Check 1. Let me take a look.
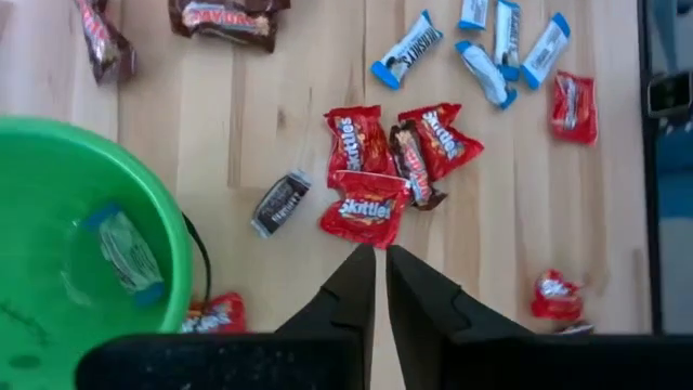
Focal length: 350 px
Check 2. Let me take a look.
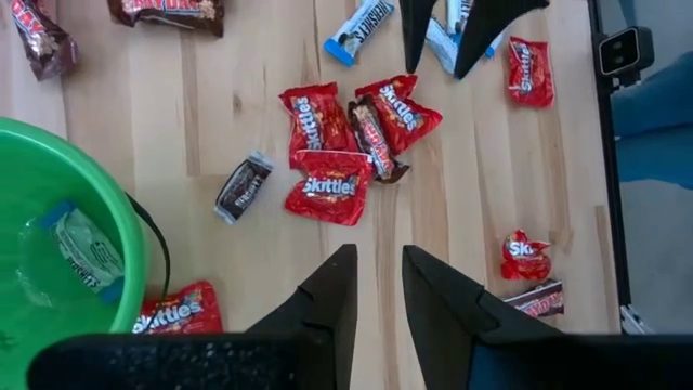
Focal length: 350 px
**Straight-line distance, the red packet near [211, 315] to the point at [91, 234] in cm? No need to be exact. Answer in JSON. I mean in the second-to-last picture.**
{"estimate_cm": 12}

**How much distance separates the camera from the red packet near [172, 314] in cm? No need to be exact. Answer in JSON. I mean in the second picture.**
{"estimate_cm": 30}

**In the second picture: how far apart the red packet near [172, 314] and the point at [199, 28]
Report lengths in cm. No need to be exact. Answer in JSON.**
{"estimate_cm": 26}

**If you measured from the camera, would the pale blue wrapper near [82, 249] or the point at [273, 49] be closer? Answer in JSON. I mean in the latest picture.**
{"estimate": "pale blue wrapper near [82, 249]"}

